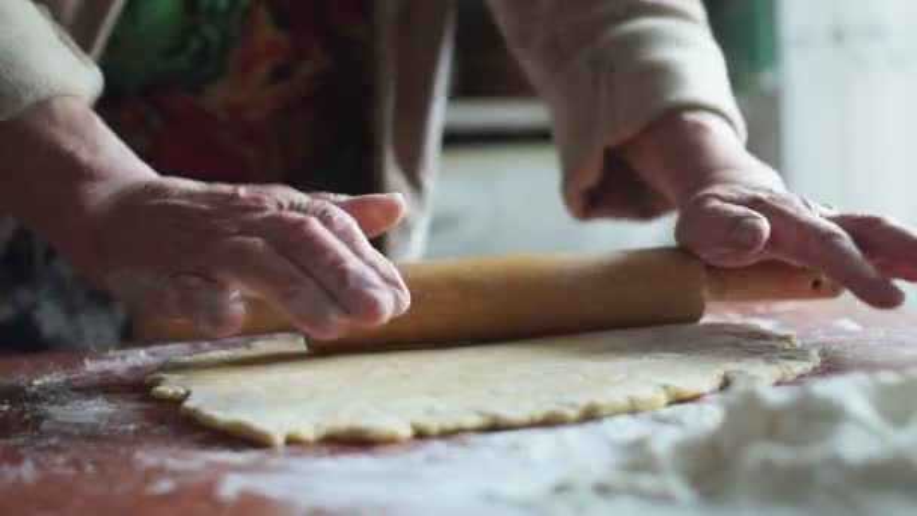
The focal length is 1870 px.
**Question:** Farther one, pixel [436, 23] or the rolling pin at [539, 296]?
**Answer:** pixel [436, 23]

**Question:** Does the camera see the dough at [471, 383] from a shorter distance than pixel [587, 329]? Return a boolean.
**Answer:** True

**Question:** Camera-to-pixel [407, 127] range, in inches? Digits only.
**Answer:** 55.0

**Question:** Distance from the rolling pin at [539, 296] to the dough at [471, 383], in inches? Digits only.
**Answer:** 5.8

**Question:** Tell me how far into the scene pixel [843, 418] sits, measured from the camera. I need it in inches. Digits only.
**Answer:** 29.8

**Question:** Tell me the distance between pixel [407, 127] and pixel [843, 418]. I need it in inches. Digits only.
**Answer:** 27.1

